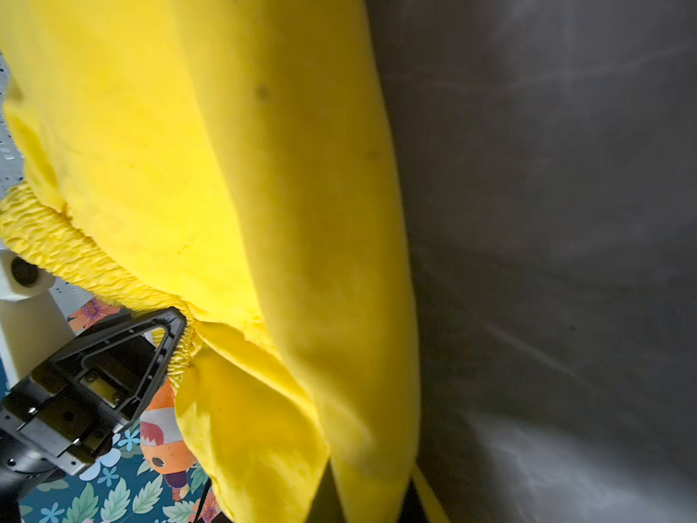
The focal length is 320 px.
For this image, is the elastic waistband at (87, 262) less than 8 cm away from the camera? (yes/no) No.
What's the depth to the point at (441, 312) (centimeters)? 8.7
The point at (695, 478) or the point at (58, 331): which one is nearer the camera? point at (695, 478)
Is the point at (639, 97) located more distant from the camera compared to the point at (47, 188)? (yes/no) No.
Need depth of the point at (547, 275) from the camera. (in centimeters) 6.1
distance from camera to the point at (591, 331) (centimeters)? 6.0
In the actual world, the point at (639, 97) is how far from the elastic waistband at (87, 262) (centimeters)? 24.8
